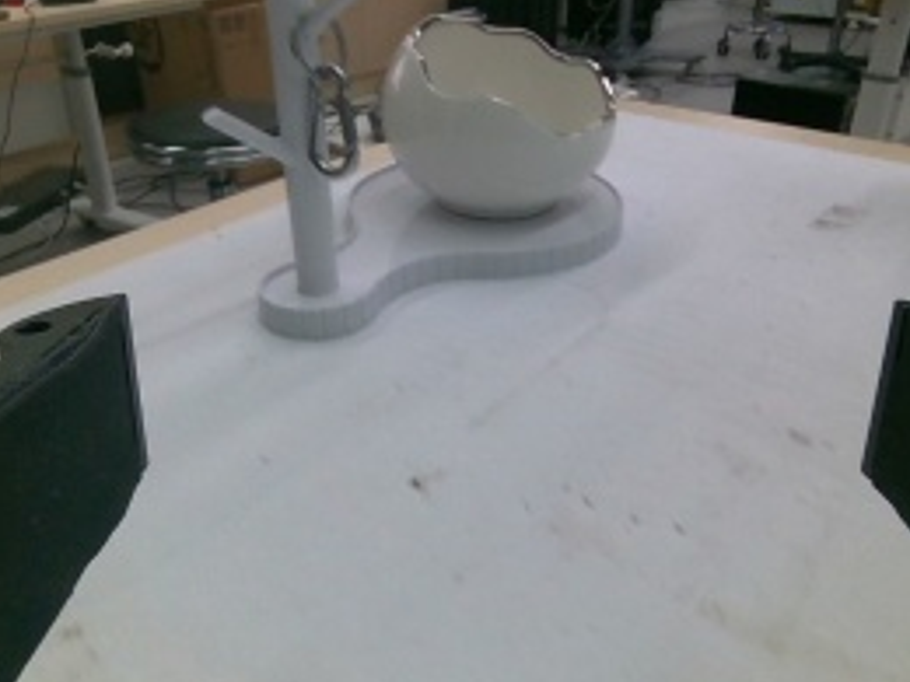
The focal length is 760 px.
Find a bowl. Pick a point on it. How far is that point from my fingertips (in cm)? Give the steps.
Where the fingertips would meet: pixel (492, 337), depth ≈ 11.4 cm
Bowl: pixel (495, 103), depth ≈ 38.2 cm
Forward = object depth - fingertip depth = 38.2 - 11.4 = 26.8 cm
Right of the fingertips ≈ 2.4 cm
Down from the fingertips ≈ -10.0 cm
Distance = sqrt(forward^2 + right^2 + down^2) = sqrt(26.8^2 + 2.4^2 + (-10.0)^2) = 28.7 cm
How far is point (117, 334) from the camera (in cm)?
8.1
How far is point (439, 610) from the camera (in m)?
0.220
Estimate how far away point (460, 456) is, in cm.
28.0
